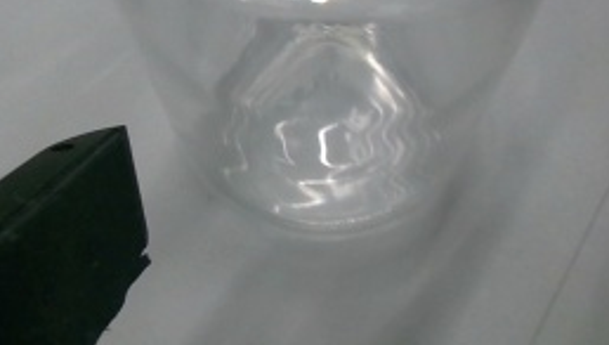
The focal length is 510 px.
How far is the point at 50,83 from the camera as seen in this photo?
172mm

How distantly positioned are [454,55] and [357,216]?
7.1cm

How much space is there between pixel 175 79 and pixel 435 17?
0.092 meters

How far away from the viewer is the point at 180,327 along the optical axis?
13.4cm

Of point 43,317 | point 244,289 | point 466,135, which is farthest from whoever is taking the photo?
point 466,135

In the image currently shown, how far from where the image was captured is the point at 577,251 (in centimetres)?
14.0

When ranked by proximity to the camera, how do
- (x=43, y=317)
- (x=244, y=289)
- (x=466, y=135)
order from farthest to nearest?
(x=466, y=135) > (x=244, y=289) > (x=43, y=317)

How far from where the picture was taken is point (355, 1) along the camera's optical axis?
0.185m

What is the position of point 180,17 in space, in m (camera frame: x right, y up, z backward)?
(-0.041, 0.052, -0.183)

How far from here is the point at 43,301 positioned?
68 millimetres

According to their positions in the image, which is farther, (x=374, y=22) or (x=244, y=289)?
(x=374, y=22)

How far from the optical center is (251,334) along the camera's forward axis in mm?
133

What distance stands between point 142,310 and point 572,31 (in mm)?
171

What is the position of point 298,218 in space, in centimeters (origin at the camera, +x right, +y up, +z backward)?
(-0.1, -1.3, -14.7)

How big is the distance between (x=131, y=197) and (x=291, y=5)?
0.120 meters

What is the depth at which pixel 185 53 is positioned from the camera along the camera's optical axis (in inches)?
6.94

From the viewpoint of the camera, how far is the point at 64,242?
0.071 m

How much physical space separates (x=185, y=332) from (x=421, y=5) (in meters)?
0.134

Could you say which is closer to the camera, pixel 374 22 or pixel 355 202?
pixel 355 202

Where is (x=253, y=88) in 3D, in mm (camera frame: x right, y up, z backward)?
(-16, 27, -169)

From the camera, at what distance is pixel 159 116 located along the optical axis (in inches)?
6.51

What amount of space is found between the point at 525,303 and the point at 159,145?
116mm

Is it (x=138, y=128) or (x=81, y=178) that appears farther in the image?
(x=138, y=128)
